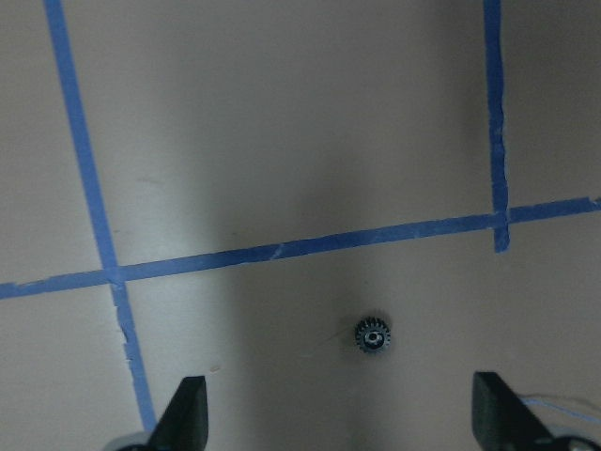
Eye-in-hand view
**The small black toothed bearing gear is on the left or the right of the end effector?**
right

